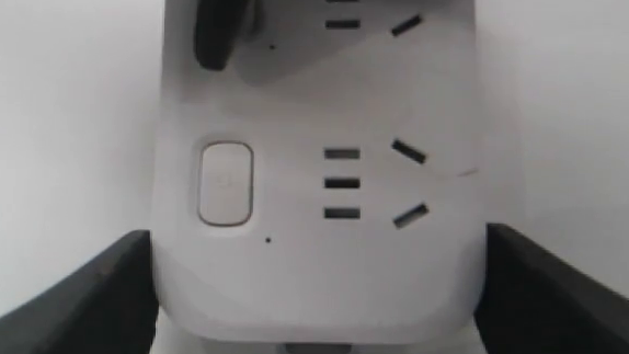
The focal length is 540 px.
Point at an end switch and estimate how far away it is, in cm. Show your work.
Position in the image: (226, 183)
Edges: (225, 141), (225, 226)
Span in the image = 226 - 141 = 85 px
Actual span ≈ 1.8 cm
Distance = focal length · actual span / span in the image = 540 · 1.8 / 85 = 11.4 cm
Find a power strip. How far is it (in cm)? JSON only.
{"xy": [313, 285], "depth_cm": 10.7}
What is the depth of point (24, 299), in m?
0.14
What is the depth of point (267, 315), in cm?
10.6
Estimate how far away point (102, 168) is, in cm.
14.3
